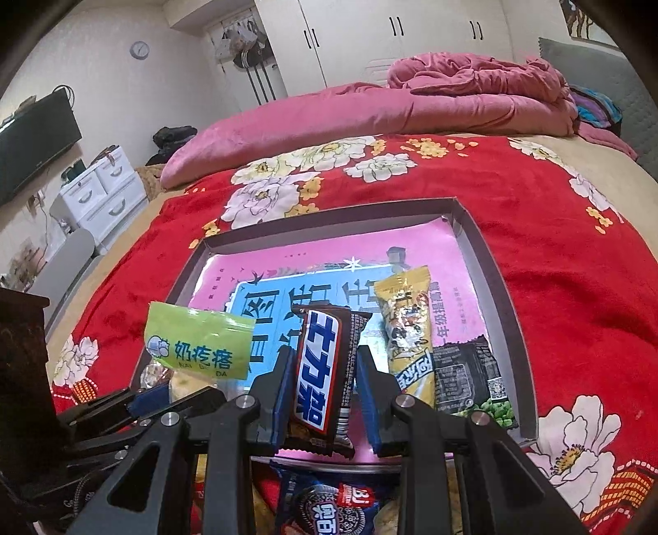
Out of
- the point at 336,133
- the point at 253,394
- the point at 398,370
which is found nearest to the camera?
the point at 253,394

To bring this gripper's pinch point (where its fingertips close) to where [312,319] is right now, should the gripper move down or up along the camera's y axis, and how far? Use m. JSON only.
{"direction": "up", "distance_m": 0.022}

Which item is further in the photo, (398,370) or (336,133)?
(336,133)

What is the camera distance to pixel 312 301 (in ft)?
0.710

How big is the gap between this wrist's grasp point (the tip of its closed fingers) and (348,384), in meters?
0.025

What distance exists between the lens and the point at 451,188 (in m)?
0.260

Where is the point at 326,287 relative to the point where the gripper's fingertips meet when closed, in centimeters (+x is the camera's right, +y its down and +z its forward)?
(-0.1, -3.7, 9.4)

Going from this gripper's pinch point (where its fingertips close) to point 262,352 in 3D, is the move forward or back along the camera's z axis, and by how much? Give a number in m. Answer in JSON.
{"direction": "forward", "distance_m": 0.067}

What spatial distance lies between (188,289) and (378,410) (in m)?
0.258

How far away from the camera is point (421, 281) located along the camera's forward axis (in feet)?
0.503

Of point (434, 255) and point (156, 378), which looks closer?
point (156, 378)

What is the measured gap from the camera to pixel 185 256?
1.089ft

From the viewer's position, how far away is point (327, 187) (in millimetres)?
324

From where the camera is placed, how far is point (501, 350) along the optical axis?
0.138 m

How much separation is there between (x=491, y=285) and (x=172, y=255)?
1.358 feet

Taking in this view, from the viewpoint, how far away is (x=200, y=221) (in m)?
0.388

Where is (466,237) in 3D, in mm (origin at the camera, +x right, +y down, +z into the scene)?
(129, -47, 204)

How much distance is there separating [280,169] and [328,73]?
2.230 m

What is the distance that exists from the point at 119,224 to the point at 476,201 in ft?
5.399

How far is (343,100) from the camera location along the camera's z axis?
51.5 cm

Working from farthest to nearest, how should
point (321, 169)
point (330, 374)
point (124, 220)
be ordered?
1. point (124, 220)
2. point (321, 169)
3. point (330, 374)

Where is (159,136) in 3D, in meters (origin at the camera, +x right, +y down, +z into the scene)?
(-1.430, -1.295, 1.519)

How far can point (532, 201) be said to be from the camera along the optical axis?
0.213 metres

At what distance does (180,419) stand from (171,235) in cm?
43.0

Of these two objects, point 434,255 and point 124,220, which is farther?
point 124,220

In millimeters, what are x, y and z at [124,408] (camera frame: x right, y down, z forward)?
(-132, 79, 111)

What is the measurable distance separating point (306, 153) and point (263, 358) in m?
0.427
